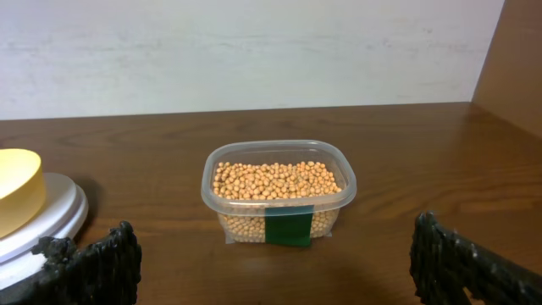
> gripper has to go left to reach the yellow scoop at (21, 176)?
Yes.
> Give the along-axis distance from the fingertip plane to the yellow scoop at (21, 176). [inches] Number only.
6.6
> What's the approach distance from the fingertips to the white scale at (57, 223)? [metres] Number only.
0.152
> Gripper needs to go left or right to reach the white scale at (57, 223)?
left
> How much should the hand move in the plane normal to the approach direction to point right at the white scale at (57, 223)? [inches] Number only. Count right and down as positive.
[-8.7, 4.5]
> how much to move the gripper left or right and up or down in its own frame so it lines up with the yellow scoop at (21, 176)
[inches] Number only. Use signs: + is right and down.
[-10.0, 2.7]
